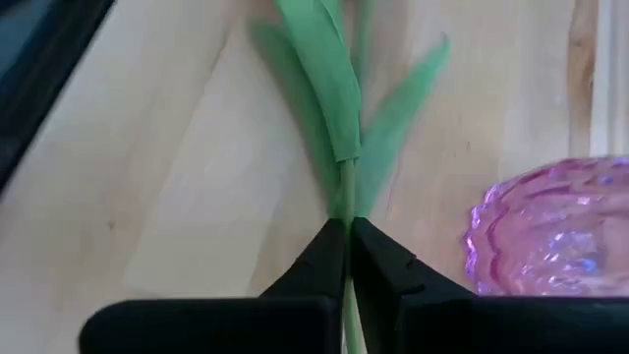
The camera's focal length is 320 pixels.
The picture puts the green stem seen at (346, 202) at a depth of 4.5 inches.
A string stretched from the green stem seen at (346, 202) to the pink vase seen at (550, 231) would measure 3.0 inches.
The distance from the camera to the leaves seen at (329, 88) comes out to 4.7 inches.
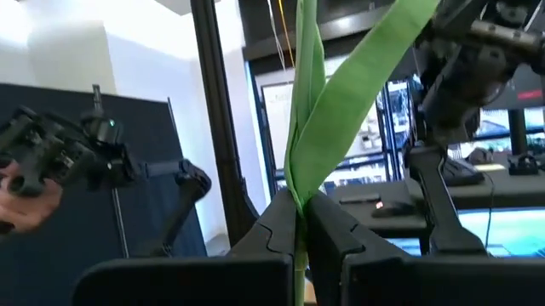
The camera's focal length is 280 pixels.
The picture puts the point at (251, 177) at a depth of 126.1 inches.
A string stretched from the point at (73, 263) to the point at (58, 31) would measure 78.9 inches.
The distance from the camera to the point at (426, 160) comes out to 22.5 inches.
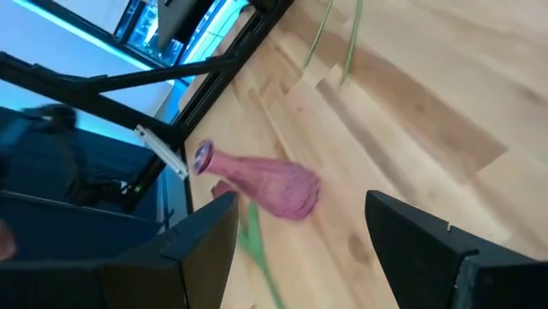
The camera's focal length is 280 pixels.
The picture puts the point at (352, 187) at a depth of 11.8 inches.
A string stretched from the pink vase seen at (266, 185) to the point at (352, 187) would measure 3.6 inches.
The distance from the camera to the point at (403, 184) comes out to 10.4 inches.
